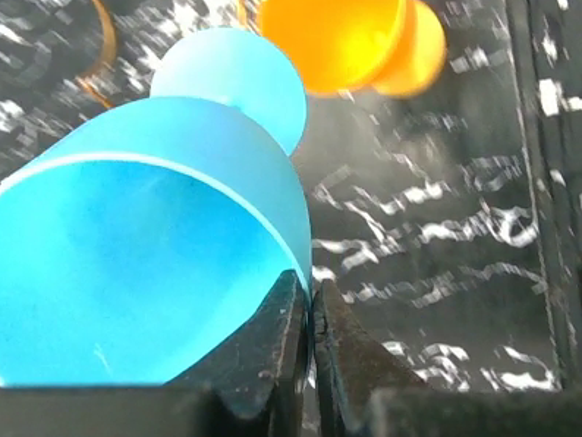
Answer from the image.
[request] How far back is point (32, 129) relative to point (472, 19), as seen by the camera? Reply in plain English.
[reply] The extra depth of point (32, 129) over point (472, 19) is 193mm.
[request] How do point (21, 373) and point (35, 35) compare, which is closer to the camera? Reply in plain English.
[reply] In the depth comparison of point (21, 373) and point (35, 35), the closer one is point (21, 373).
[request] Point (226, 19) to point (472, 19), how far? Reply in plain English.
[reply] Taking depth into account, point (226, 19) and point (472, 19) are 212mm apart.
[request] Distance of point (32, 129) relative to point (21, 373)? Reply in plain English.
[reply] Taking depth into account, point (21, 373) and point (32, 129) are 537mm apart.
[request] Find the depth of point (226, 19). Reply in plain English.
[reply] As far as I can tell, point (226, 19) is 510mm from the camera.
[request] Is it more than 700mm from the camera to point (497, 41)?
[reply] no
